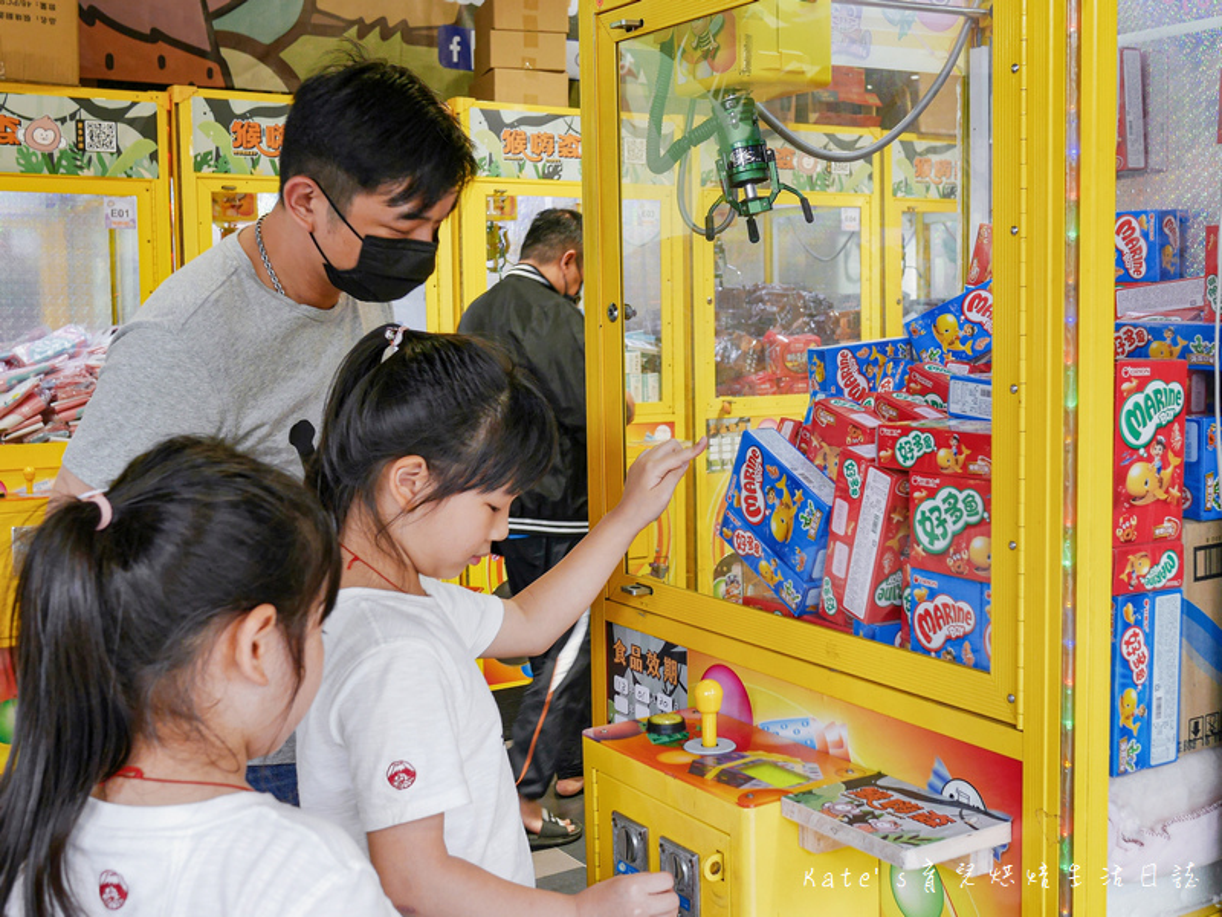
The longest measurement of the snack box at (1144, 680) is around 0.18 m.
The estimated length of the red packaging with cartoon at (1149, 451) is 0.19 m.
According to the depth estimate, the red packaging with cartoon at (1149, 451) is 1.81 m from the camera.
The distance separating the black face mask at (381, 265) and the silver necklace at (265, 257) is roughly 0.14 m.
